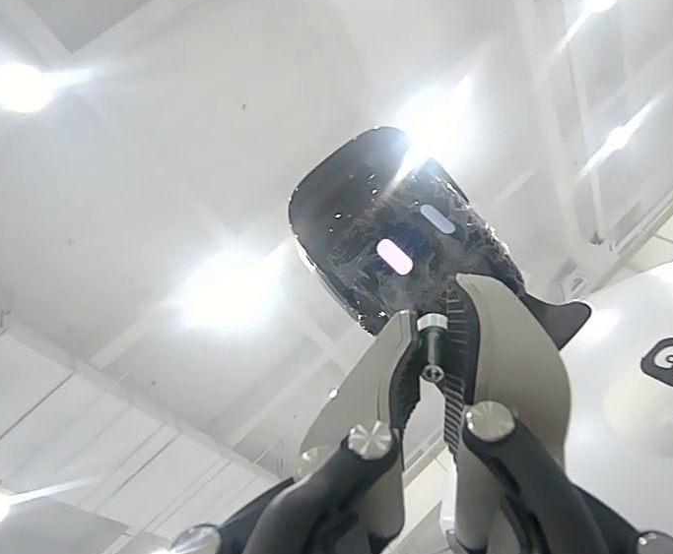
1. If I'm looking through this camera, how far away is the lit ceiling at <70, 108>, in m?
2.51 meters
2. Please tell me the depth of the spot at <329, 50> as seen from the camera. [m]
2.71 meters
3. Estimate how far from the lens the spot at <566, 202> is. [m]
3.74 meters
